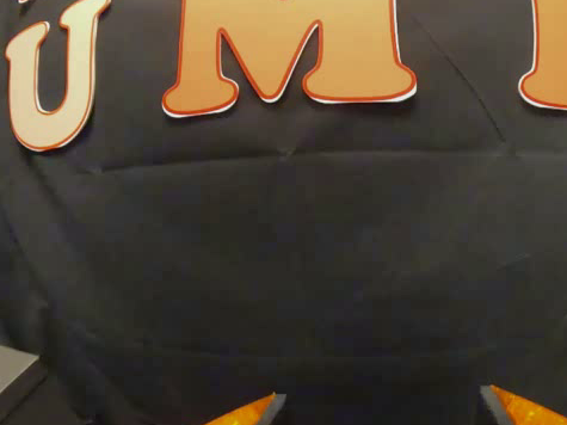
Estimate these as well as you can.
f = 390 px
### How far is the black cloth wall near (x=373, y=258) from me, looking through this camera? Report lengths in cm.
54.1 centimetres

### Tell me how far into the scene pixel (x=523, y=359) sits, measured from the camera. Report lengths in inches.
21.0 inches

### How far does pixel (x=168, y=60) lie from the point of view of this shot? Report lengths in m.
0.533 metres

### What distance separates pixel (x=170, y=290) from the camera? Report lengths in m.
0.630 metres

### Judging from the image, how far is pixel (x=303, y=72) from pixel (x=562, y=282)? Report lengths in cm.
54.7 centimetres

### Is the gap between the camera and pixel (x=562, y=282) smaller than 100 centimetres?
yes

